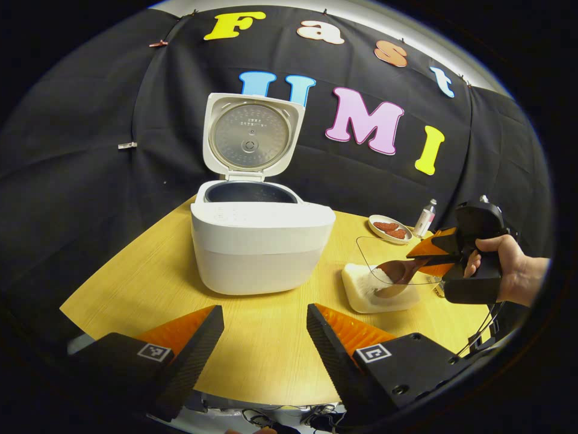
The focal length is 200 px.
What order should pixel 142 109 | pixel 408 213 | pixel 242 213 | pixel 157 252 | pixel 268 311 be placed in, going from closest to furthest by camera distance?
pixel 242 213 → pixel 268 311 → pixel 157 252 → pixel 142 109 → pixel 408 213

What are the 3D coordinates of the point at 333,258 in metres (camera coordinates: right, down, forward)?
(0.123, 0.128, 0.505)

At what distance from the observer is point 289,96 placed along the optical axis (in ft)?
2.158

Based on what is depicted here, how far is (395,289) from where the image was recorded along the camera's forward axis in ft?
0.931

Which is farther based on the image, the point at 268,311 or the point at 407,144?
the point at 407,144

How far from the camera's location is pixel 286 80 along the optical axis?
2.037 ft

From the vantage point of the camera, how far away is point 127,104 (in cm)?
47.0

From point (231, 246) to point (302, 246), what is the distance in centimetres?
10.2

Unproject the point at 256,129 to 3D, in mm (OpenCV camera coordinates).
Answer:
(-73, -243, 420)

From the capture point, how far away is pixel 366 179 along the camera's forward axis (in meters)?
0.816

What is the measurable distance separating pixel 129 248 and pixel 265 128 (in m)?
0.485

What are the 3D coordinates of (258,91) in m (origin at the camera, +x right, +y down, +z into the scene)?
(-0.103, -0.598, 0.638)

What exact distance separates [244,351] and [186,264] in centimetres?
24.7

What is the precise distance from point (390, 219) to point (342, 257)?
431 mm

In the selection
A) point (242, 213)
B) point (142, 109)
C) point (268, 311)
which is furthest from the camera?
point (142, 109)

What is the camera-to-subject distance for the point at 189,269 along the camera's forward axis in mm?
359

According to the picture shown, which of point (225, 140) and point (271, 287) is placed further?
point (225, 140)

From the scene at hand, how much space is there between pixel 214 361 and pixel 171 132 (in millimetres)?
928

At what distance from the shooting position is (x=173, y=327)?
0.289 feet

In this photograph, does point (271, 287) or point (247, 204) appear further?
point (271, 287)

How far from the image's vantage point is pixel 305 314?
0.314 metres

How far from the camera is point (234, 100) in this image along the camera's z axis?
1.147ft

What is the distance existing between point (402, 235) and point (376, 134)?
0.498 metres
